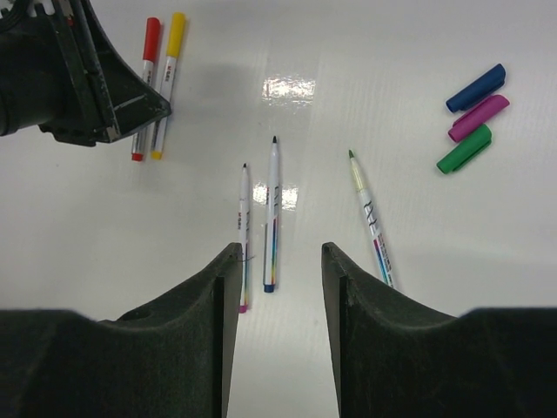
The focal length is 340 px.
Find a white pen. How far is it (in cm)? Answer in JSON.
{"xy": [273, 187], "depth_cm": 29.3}
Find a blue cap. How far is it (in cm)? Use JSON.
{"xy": [492, 80], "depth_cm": 23.9}
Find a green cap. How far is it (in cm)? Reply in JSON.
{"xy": [479, 139], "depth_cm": 24.1}
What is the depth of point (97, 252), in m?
0.363
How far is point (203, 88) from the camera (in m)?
0.324
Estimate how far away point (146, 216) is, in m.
0.343
